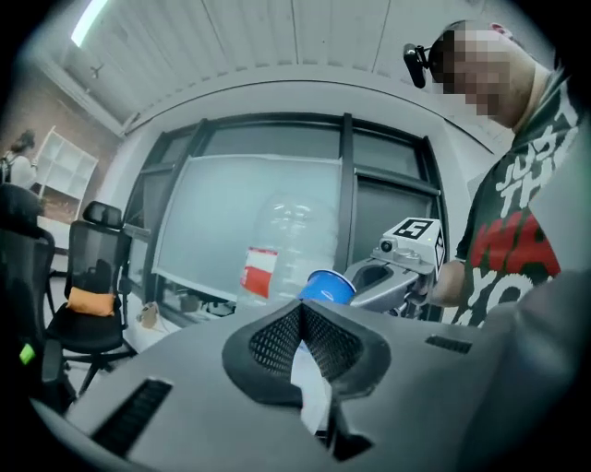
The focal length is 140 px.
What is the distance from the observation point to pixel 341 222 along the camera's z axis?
0.891 meters

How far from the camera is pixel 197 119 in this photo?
1241mm

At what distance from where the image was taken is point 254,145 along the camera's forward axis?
1274 mm

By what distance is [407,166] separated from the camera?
1.128 metres

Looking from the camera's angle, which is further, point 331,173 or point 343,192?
point 331,173

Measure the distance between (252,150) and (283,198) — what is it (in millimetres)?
1271

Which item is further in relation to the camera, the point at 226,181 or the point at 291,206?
the point at 226,181

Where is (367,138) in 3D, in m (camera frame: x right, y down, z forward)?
(0.745, -1.009, 1.207)

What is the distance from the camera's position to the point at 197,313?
1.104 metres

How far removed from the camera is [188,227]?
1.087m

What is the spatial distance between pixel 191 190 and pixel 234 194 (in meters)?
0.520

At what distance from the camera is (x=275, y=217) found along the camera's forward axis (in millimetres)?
321

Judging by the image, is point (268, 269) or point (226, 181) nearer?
point (268, 269)

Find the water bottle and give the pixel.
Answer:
(288, 244)

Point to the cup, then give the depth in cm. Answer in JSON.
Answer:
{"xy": [329, 286], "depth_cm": 14.5}

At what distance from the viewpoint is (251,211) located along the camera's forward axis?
1.063 meters

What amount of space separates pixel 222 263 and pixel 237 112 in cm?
161.8

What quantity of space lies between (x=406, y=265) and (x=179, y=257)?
1.514 metres

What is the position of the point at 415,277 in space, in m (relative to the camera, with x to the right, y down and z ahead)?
(0.145, 0.054, 0.138)
